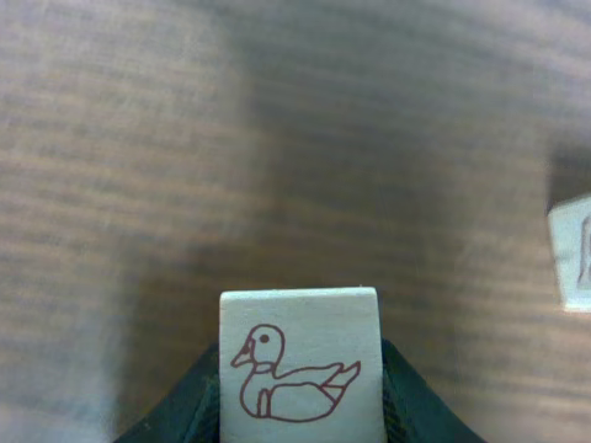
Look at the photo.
[request] If you measured from the camera, how much farther would the spot at pixel (387, 37) be than the spot at pixel (35, 289)?
[reply] 2.9 cm
[request] What depth would a depth sensor at the camera report for the spot at pixel (53, 337)?
[reply] 9.8 cm
[request] Tell me the distance from the viewpoint to the spot at pixel (72, 166).
[reply] 10.8 cm
[request] What's the depth of the spot at pixel (383, 53) in this frame?
[reply] 12.8 cm
[request] distance camera the spot at pixel (392, 51)
[reply] 12.8 cm
[request] how far is the spot at pixel (35, 289) from the spot at pixel (53, 337) in real life
[reply] 1.3 cm
